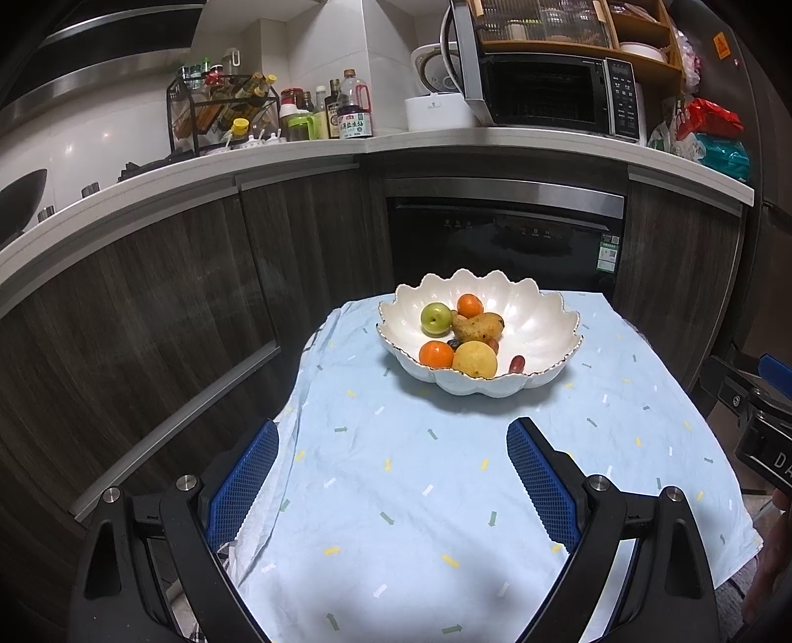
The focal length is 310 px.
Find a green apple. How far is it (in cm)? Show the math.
Location: (435, 318)
Opposite edges: (420, 319), (451, 319)
Apparent size = 451 − 420 = 31 px
Physical size ≈ 4.6 cm
Depth = focal length × physical size ÷ apparent size = 310 × 4.6 ÷ 31 = 46.0 cm
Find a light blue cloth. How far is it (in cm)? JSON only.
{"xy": [391, 523], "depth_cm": 23.1}
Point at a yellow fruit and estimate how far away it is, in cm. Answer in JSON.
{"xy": [474, 358], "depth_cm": 33.4}
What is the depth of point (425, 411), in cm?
34.6
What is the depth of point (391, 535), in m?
0.220
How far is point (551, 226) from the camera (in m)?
0.568
